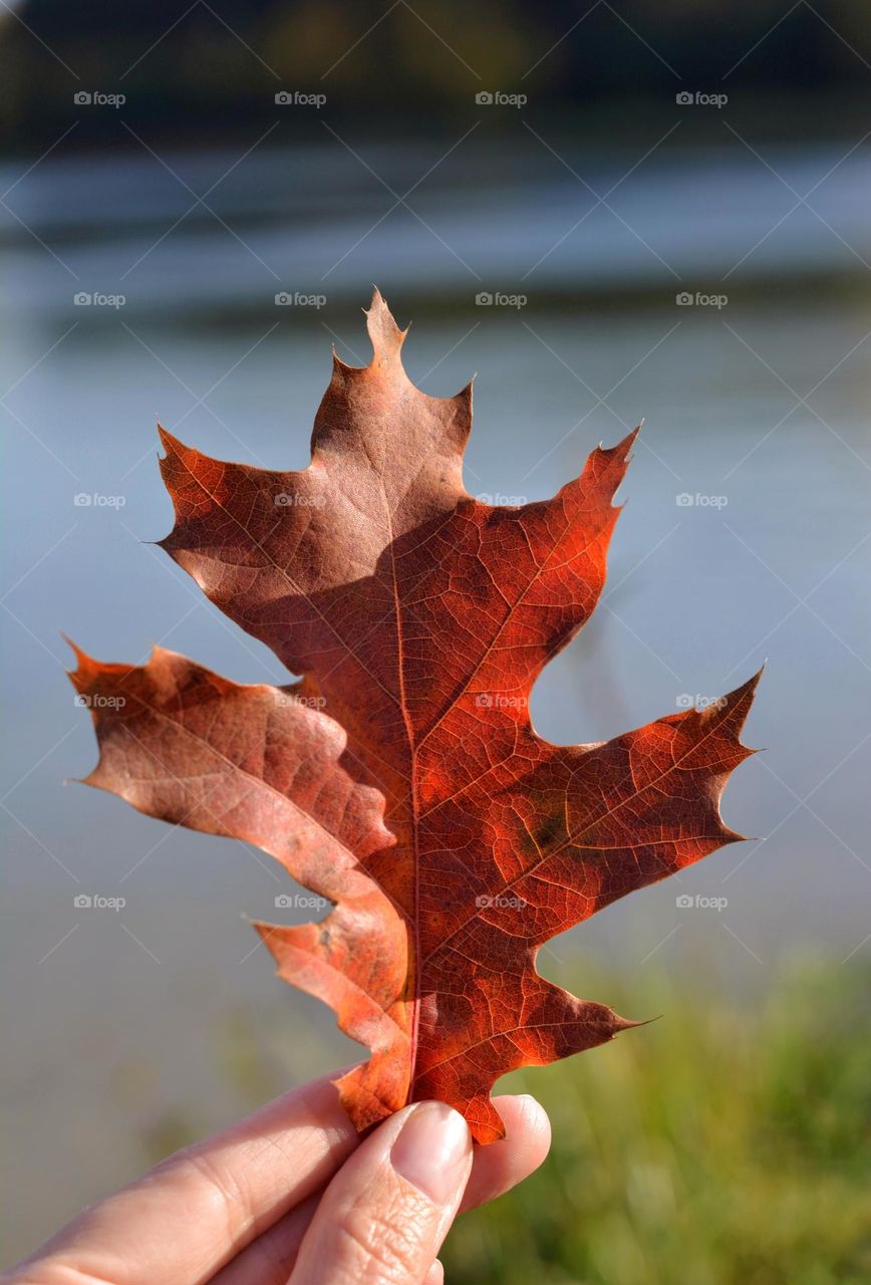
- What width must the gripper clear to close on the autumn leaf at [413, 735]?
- Approx. 9.0 cm.
